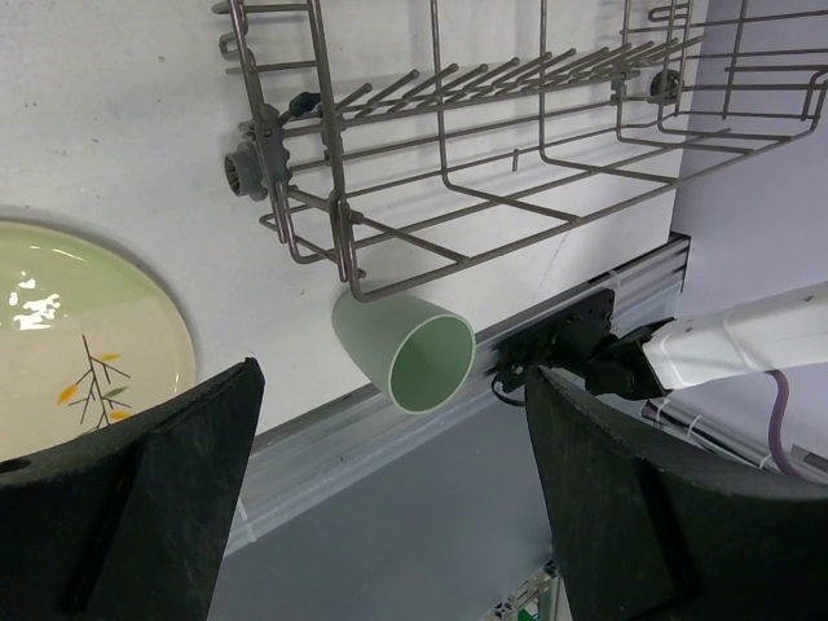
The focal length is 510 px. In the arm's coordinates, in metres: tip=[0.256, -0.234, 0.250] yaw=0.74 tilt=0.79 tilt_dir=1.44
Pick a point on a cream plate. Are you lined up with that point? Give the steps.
Cream plate: pixel (96, 346)
Going straight down, the gripper lands at: (180, 224)
Error right in the picture ≈ -0.062 m
Error up in the picture ≈ -0.067 m
Picture right, in the arm's axes = (cos(yaw), sin(yaw)) = (cos(0.74), sin(0.74)) = (0.738, 0.674)
Picture up, in the arm's axes = (-sin(yaw), cos(yaw)) = (-0.674, 0.738)
Move = error right × picture right + error up × picture up = -0.062 × (0.738, 0.674) + (-0.067) × (-0.674, 0.738) = (-0.001, -0.091) m
New position = tip + move = (0.256, -0.234) + (-0.001, -0.091) = (0.255, -0.325) m
Distance to move = √((-0.001)² + (-0.091)²) = 0.091 m
Lined up (within 0.02 m)? 0.091 ≥ 0.02, so no
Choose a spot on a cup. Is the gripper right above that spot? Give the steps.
Cup: pixel (437, 349)
Going straight down, the gripper lands at: (180, 224)
Error right in the picture ≈ 0.156 m
Error up in the picture ≈ -0.107 m
Picture right, in the arm's axes = (cos(yaw), sin(yaw)) = (cos(0.74), sin(0.74)) = (0.738, 0.674)
Picture up, in the arm's axes = (-sin(yaw), cos(yaw)) = (-0.674, 0.738)
Move = error right × picture right + error up × picture up = 0.156 × (0.738, 0.674) + (-0.107) × (-0.674, 0.738) = (0.187, 0.026) m
New position = tip + move = (0.256, -0.234) + (0.187, 0.026) = (0.443, -0.208) m
Distance to move = √(0.187² + 0.026²) = 0.189 m
Lined up (within 0.02 m)? 0.189 ≥ 0.02, so no
